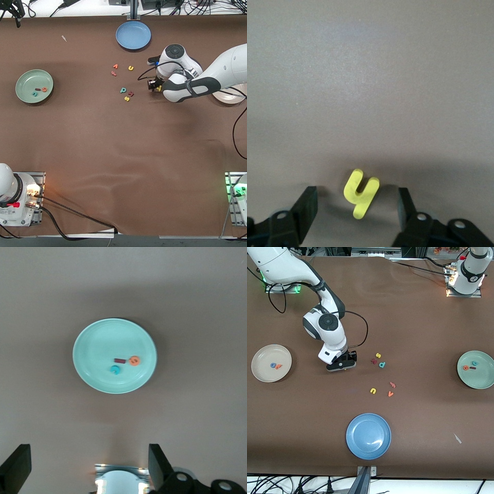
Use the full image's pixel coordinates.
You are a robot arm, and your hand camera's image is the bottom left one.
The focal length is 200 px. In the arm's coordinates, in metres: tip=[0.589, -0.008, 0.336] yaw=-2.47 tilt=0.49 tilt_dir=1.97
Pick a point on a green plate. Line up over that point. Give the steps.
Green plate: at (97, 345)
Where the gripper would land: (118, 323)
Error right in the picture ≈ -0.052 m
Error up in the picture ≈ -0.060 m
Picture right, in the arm's axes = (cos(yaw), sin(yaw)) = (cos(-2.47), sin(-2.47)) = (-0.783, -0.622)
Picture up, in the arm's axes = (-sin(yaw), cos(yaw)) = (0.622, -0.783)
Move = error right · picture right + error up · picture up = -0.052 · (-0.783, -0.622) + (-0.060) · (0.622, -0.783) = (0.003, 0.079) m
Target = tip + move = (0.589, -0.008) + (0.003, 0.079) = (0.592, 0.071) m
Length of the move = √(0.003² + 0.079²) = 0.079 m
Lined up before moving (within 0.02 m)? 0.079 ≥ 0.02, so no
